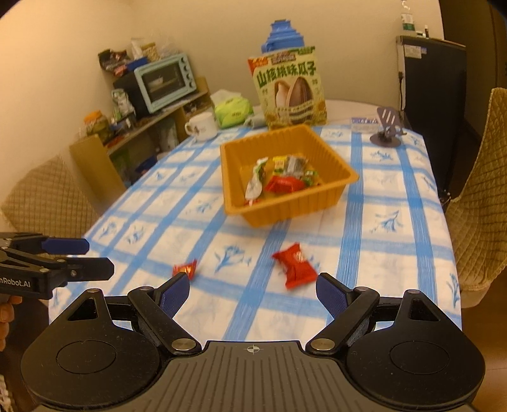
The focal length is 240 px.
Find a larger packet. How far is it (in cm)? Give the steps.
Position in the image: (294, 264)
Opposite edges: (285, 248), (304, 285)
Size in pixels = √((304 − 285)² + (285 − 248)²) = 42 px
True size ≈ 5.6 cm
Depth = focal length × true size ÷ size in pixels = 240 × 5.6 ÷ 42 = 32.0 cm
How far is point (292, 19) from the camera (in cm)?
93.3
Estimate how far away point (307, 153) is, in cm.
52.3
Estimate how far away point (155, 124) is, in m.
1.444
